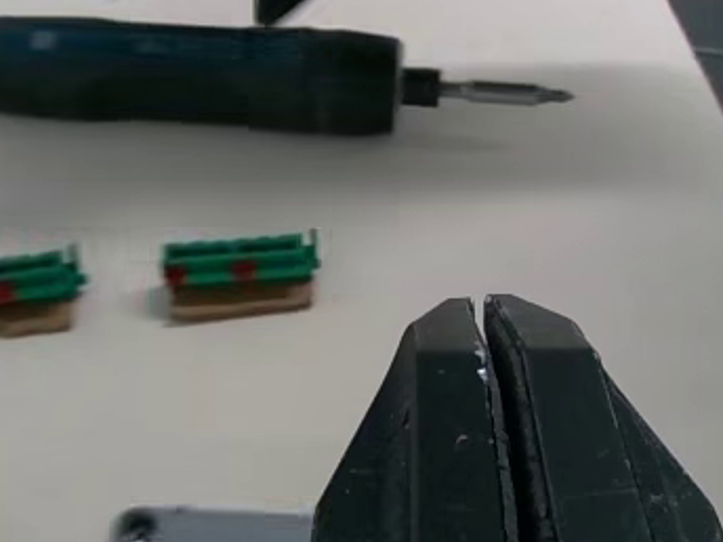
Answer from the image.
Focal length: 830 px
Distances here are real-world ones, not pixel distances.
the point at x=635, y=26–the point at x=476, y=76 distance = 94 millimetres
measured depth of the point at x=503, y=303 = 88 millimetres
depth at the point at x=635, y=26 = 380 millimetres
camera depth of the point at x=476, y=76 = 344 millimetres
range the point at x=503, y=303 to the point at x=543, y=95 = 256 millimetres
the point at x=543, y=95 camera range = 327 millimetres
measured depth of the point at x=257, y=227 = 279 millimetres
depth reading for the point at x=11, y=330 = 244 millimetres
